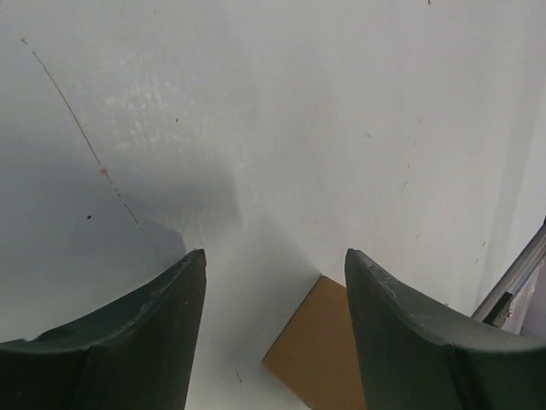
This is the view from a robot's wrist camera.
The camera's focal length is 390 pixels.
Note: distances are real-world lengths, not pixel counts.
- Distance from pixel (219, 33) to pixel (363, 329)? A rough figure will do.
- 11 cm.
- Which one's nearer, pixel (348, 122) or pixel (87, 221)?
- Pixel (87, 221).
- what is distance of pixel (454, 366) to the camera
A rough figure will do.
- 6 cm.
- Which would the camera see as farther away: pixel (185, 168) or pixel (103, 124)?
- Pixel (185, 168).
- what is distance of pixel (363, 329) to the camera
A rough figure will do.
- 12 cm.
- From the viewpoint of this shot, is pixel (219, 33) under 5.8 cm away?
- No.
